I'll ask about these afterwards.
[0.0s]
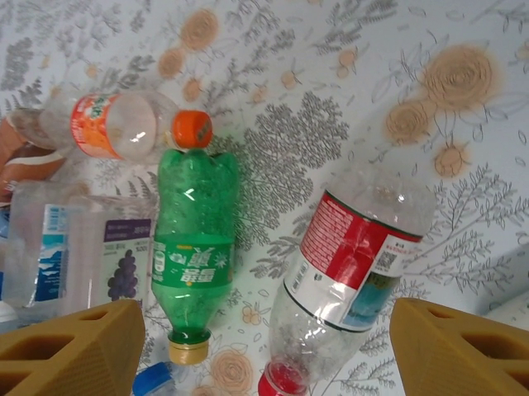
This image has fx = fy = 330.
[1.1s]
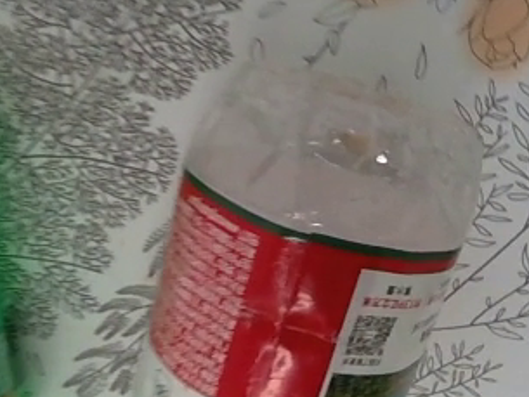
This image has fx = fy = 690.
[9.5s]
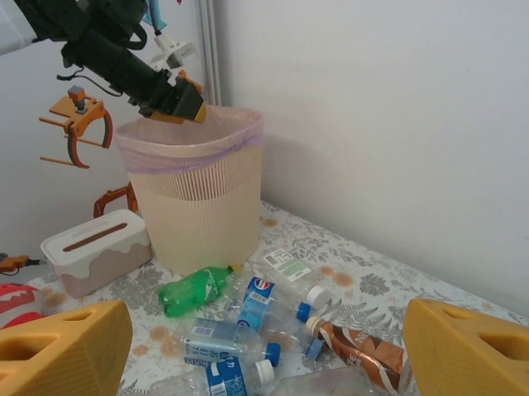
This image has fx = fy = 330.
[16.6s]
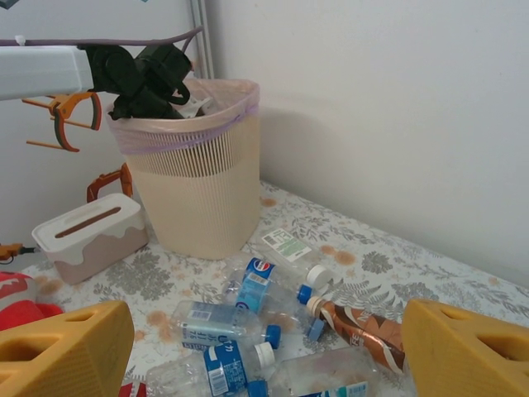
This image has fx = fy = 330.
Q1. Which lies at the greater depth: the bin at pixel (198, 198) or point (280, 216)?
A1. Probably point (280, 216).

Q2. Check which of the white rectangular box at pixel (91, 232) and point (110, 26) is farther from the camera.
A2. The more distant is point (110, 26).

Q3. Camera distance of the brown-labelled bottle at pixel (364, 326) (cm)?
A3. Estimated at 44.5 cm.

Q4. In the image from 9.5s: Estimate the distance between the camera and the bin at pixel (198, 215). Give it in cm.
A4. Roughly 57.5 cm.

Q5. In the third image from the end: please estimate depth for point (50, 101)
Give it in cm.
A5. Somewhere near 21.0 cm.

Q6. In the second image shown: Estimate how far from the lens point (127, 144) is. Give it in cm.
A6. I'd estimate 20.5 cm.

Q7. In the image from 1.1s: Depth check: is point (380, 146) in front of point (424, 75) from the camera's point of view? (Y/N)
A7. Y

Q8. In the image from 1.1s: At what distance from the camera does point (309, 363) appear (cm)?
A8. Maybe 12.9 cm.

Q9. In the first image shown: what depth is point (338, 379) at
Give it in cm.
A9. That's 23.8 cm.

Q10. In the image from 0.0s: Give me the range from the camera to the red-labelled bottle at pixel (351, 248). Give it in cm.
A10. Approximately 17.2 cm.

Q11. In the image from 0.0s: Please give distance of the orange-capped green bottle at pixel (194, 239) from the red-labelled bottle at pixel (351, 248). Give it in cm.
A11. Roughly 10.8 cm in a straight line.

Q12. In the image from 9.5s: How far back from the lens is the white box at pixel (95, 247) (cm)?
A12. It's 63.5 cm away.

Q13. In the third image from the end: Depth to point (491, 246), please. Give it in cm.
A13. It's roughly 18.4 cm from the lens.

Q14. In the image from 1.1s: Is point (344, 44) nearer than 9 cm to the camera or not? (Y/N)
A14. N

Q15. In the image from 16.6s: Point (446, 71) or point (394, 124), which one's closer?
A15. point (446, 71)

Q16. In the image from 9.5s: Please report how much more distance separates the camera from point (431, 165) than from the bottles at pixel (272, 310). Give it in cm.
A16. That's about 10.9 cm.

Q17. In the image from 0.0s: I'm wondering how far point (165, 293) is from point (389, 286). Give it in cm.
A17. Somewhere around 14.8 cm.

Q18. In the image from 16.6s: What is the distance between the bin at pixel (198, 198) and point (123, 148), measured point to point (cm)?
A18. It's about 15.2 cm.

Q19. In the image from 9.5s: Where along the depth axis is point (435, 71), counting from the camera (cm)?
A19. Approximately 57.3 cm.

